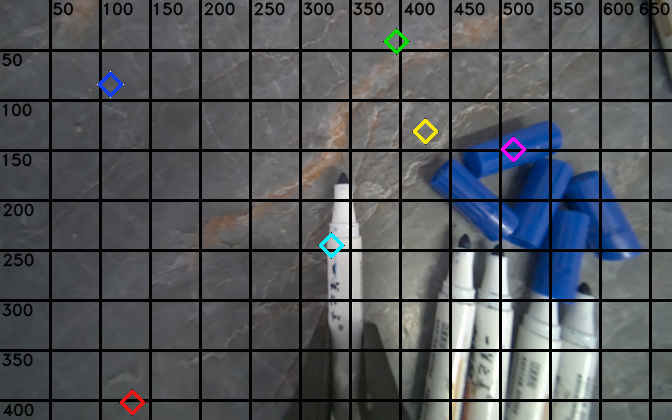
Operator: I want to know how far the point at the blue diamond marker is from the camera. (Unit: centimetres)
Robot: 9.5 cm
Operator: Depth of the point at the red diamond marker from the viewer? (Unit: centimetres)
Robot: 9.5 cm
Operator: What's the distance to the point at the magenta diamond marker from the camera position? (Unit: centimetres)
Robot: 9.2 cm
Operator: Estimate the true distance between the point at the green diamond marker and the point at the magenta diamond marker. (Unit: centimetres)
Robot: 6.4 cm
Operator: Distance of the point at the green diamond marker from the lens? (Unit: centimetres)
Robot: 10.2 cm
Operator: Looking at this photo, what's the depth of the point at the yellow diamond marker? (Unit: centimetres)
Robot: 10.2 cm
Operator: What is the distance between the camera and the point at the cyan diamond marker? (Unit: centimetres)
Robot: 9.0 cm
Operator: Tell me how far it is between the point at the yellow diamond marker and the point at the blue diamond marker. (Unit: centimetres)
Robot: 13.1 cm
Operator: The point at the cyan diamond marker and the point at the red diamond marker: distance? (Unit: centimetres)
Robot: 10.0 cm
